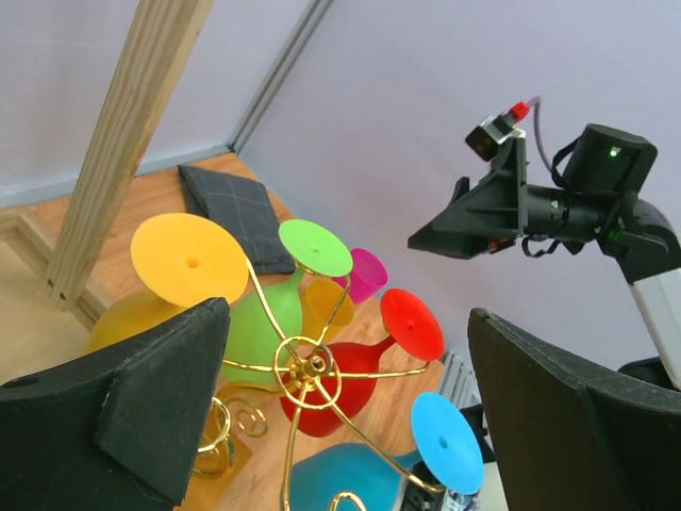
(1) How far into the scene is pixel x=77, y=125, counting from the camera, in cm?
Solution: The depth is 59.5 cm.
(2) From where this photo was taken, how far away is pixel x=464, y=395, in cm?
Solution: 93.8 cm, roughly.
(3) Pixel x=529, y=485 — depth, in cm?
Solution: The depth is 9.7 cm.
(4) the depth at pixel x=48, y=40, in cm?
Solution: Around 47.0 cm.
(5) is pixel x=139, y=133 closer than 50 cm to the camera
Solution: Yep
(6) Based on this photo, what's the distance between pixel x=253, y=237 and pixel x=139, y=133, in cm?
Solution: 44.0 cm
